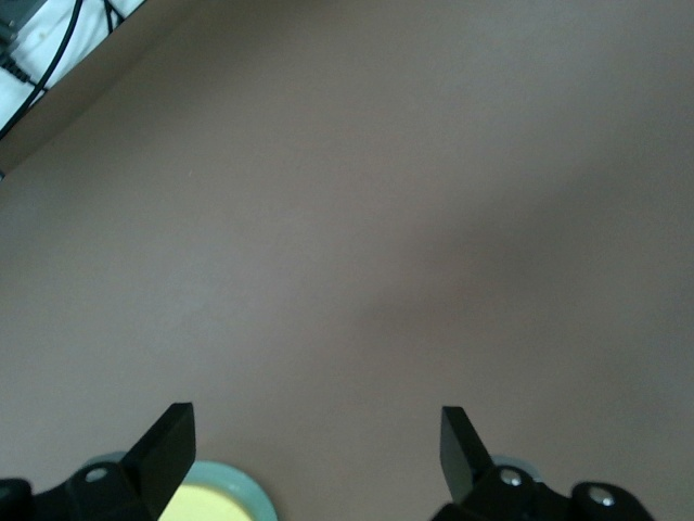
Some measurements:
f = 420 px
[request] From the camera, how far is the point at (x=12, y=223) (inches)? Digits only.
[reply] 19.3
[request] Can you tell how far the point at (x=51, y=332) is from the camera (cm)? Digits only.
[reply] 49.7
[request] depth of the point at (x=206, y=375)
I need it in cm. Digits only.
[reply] 49.5
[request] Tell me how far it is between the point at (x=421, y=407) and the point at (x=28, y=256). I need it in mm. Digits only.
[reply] 497
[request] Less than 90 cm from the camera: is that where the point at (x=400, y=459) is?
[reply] yes
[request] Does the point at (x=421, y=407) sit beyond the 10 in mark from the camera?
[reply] yes
